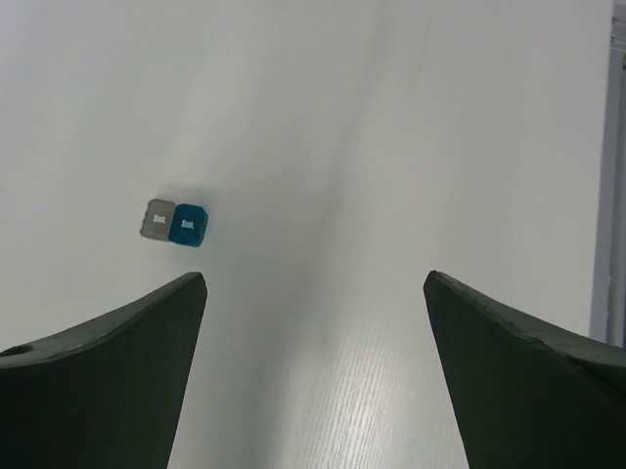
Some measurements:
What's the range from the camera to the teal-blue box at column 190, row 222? 36.9 cm.
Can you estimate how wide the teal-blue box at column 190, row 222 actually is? 3.3 cm.
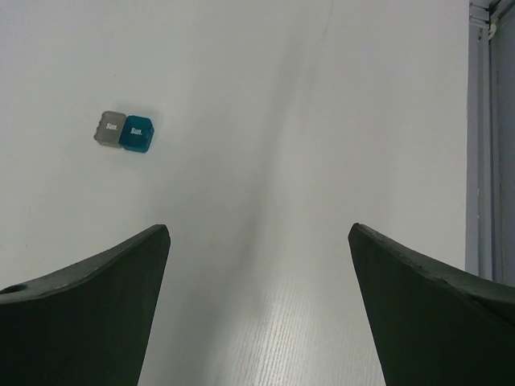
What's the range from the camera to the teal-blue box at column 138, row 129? 35.6 cm.
